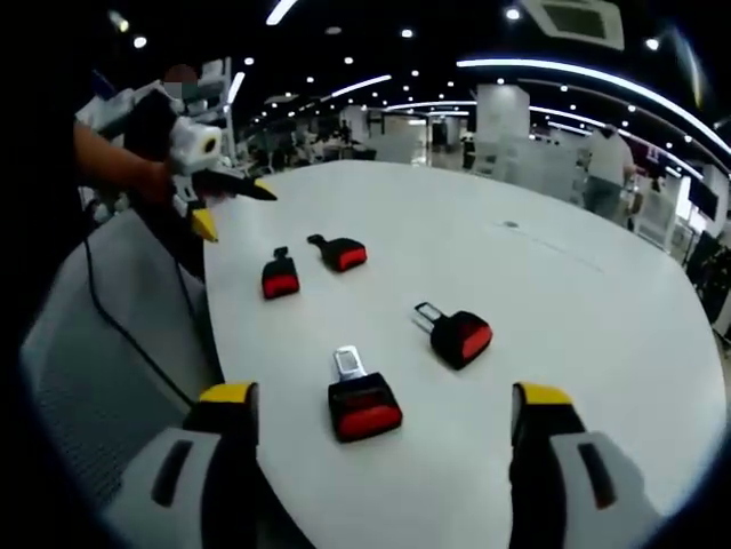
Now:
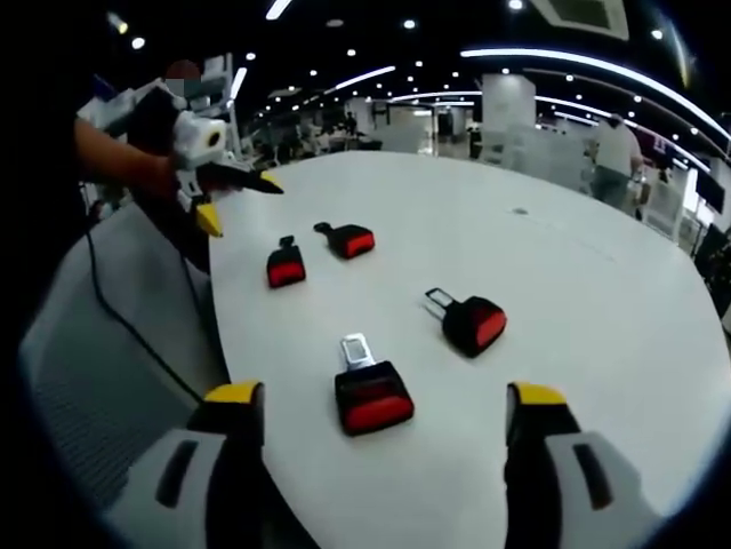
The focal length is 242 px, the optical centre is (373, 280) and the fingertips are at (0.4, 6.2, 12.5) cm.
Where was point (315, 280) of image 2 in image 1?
[309, 293]
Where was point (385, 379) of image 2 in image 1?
[376, 389]
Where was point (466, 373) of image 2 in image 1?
[452, 385]
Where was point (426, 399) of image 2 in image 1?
[414, 410]
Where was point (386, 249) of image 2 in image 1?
[378, 262]
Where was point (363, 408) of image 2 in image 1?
[354, 416]
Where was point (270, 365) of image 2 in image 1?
[265, 374]
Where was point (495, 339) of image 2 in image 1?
[480, 352]
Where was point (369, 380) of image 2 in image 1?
[361, 390]
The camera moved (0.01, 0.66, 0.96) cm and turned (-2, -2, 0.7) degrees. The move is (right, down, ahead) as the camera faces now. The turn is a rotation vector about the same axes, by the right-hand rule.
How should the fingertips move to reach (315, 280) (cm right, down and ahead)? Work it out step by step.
Same point in image 1: (309, 293)
Lens distortion: small
Corrected for the turn = (309, 293) rotated by (2, 2, -0.7) degrees = (318, 285)
Disparity in y = 285 - 280 = 5 px, too small to triangulate
Depth: about 30.9 cm
Right of the camera = (x - centre x) * depth / focal length = (315 - 373) * 30.9 / 242 = -7.4 cm
Down from the camera = (y - centre y) * depth / focal length = (280 - 280) * 30.9 / 242 = 0.0 cm
From the fingertips = (right, down, depth) - fingertips = (-7.4, 0.0, 30.9) - (0.4, 6.2, 12.5) = (-7.8, -6.2, 18.4) cm
Between the fingers? no
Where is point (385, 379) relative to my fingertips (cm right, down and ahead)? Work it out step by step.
Same point in image 1: (376, 389)
Lens distortion: small
Corrected for the turn = (376, 389) rotated by (2, 2, -0.7) degrees = (386, 379)
Disparity in x = 386 - 385 = 1 px, too small to triangulate
Depth: about 16.1 cm
Right of the camera: about 0.9 cm
Down from the camera: about 7.0 cm
From the fingertips = (right, down, depth) - fingertips = (0.9, 7.0, 16.1) - (0.4, 6.2, 12.5) = (0.5, 0.8, 3.6) cm
Between the fingers? no
